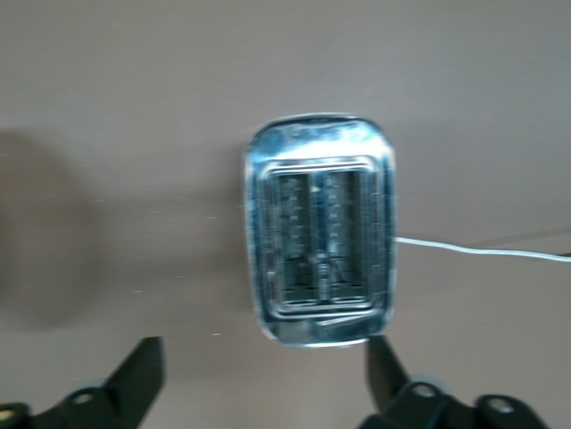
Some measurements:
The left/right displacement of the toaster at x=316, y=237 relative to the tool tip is 4cm right.
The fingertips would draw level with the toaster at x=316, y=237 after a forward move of 19cm.
